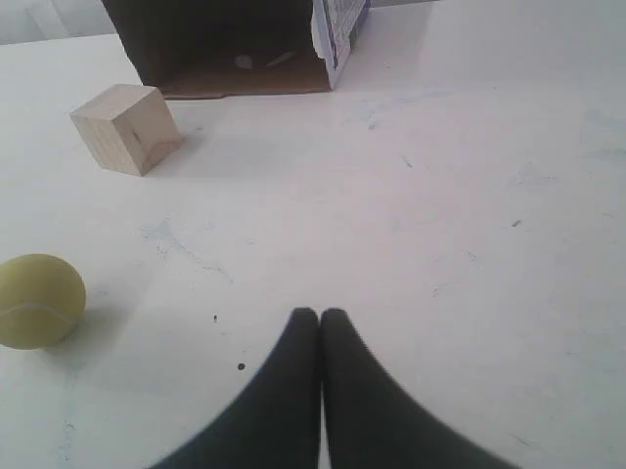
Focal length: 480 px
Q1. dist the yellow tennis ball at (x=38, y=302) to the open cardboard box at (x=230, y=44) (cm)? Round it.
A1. ~49cm

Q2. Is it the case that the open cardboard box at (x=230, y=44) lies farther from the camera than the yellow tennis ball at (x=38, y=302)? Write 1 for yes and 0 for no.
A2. 1

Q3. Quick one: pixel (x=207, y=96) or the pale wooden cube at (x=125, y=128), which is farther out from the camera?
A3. Pixel (x=207, y=96)

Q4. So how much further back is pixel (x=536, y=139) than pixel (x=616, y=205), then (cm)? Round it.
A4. ~7cm

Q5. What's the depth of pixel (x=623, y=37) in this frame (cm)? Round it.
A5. ~53cm

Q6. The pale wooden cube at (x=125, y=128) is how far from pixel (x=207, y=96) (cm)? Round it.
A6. ~14cm

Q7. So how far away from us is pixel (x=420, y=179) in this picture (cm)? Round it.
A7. ~39cm

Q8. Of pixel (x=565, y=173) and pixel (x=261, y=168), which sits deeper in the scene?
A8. Pixel (x=261, y=168)

